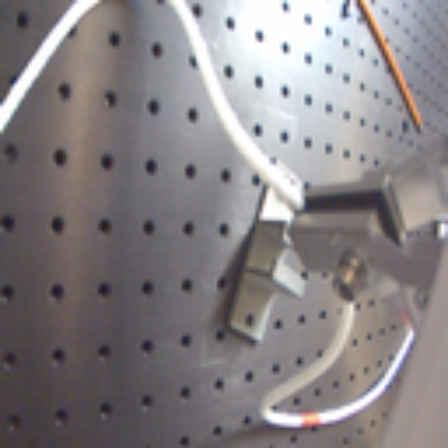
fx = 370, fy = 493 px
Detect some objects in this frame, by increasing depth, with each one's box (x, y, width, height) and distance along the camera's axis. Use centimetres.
white cable: [0, 0, 102, 133], 15.4 cm
metal bracket: [231, 189, 73, 154], 21.6 cm
white cable: [262, 329, 154, 98], 35.3 cm

